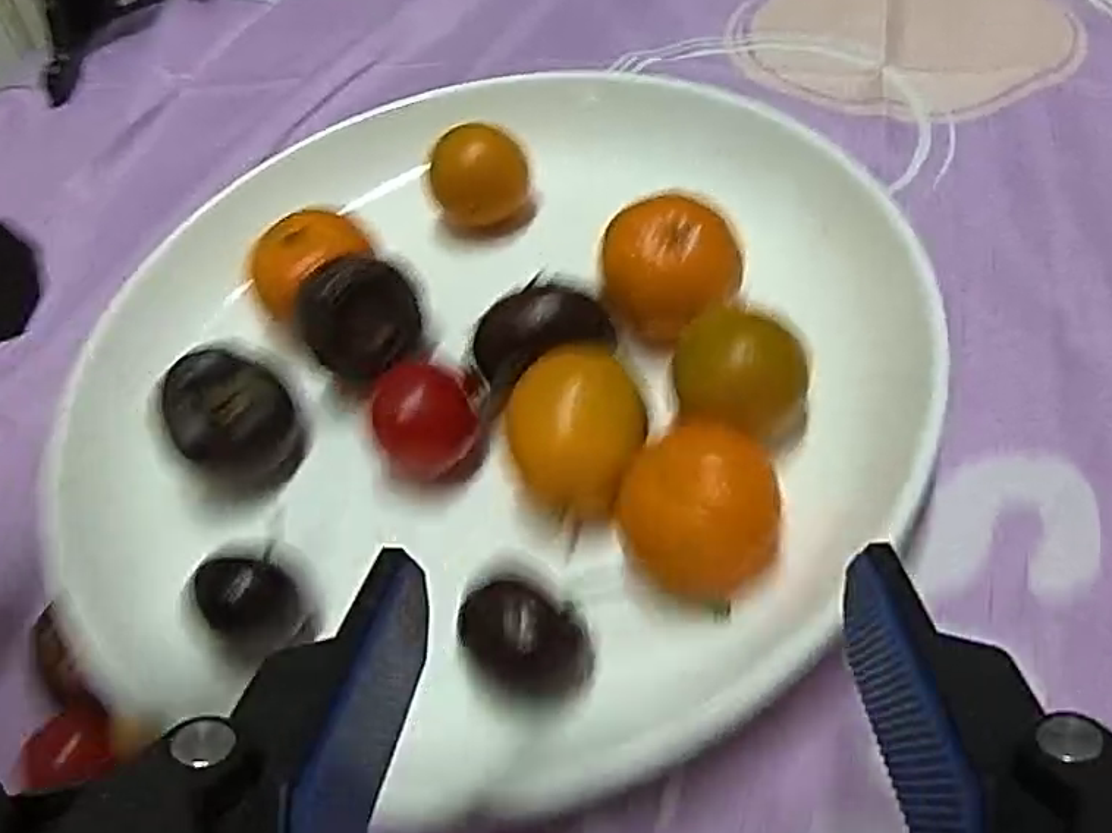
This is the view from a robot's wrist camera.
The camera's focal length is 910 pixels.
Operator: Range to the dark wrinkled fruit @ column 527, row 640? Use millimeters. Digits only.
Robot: 182
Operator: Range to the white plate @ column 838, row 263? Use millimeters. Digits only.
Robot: 256
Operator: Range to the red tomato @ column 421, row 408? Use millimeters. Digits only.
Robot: 222
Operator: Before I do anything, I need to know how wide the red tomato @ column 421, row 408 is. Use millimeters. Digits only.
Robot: 27
